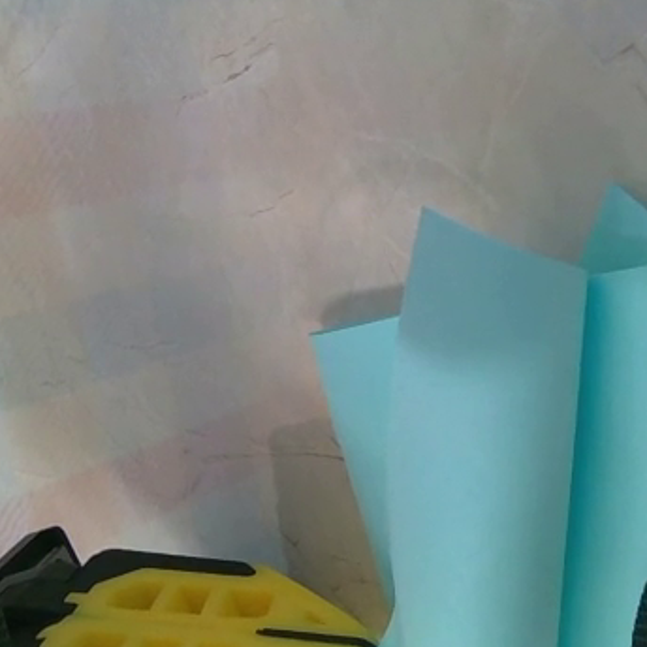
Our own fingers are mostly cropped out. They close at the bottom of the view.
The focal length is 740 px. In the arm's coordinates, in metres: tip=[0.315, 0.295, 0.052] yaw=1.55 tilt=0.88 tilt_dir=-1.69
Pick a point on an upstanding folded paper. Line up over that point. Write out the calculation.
Upstanding folded paper: at (542, 506)
Spot straight below the gripper: (434, 547)
Error right in the image ≈ 0.013 m
Error up in the image ≈ 0.010 m
Image right, in the arm's axes = (cos(yaw), sin(yaw)) = (cos(1.55), sin(1.55)) = (0.021, 1.000)
Image up, in the arm's axes = (-sin(yaw), cos(yaw)) = (-1.000, 0.021)
Move = error right × image right + error up × image up = 0.013 × (0.021, 1.000) + 0.010 × (-1.000, 0.021) = (-0.010, 0.013) m
Target = tip + move = (0.315, 0.295) + (-0.010, 0.013) = (0.305, 0.308) m
Length of the move = √((-0.010)² + 0.013²) = 0.016 m
Already lined up (within 0.02 m)? 0.016 < 0.02, so yes
